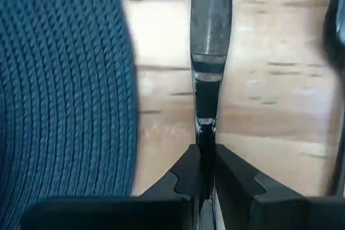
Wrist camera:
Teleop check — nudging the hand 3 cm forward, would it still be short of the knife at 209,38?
No.
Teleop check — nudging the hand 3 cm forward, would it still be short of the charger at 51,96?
No.
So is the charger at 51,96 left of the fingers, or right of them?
To bring the tool in line with the charger at 51,96, nudge it left.
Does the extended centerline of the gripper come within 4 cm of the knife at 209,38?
No.
